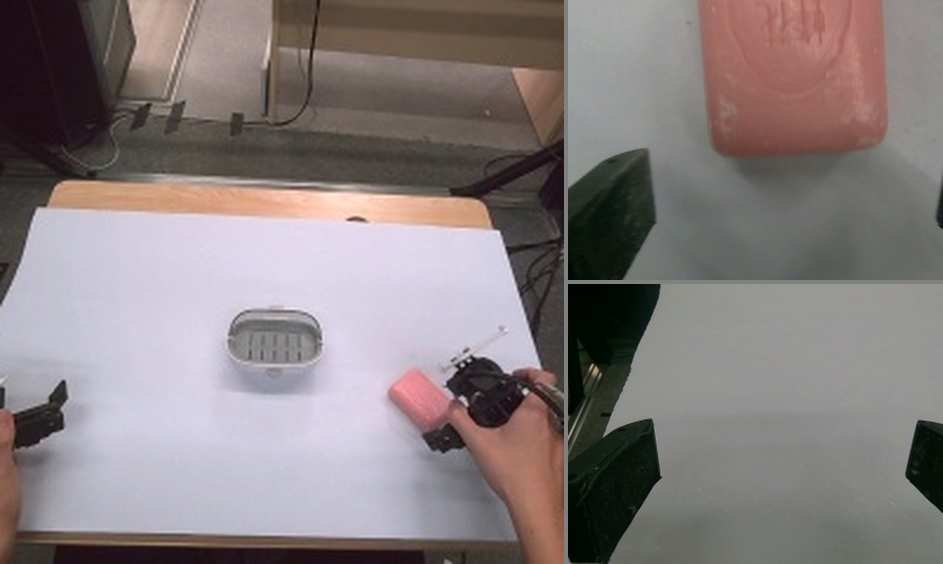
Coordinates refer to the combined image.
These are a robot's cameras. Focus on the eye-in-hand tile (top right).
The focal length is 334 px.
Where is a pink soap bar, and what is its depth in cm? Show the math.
Position in the image: (796, 57)
Opposite edges: (705, 62), (884, 52)
Size in pixels = √((884 - 705)² + (62 - 52)²) = 179 px
Real size ≈ 4.9 cm
Distance = focal length · real size / size in pixels = 334 · 4.9 / 179 = 9.1 cm
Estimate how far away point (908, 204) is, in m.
0.120
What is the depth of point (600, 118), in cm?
12.4
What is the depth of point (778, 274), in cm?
12.5
